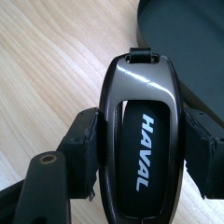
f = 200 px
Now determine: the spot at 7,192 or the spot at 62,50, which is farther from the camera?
the spot at 62,50
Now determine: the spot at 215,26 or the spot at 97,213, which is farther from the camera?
the spot at 215,26
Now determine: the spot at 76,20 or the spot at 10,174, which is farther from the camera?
the spot at 76,20
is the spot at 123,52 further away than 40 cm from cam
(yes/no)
no
